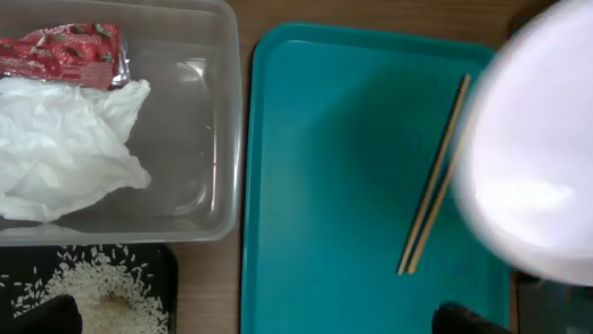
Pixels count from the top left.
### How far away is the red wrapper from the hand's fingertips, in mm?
321 mm.

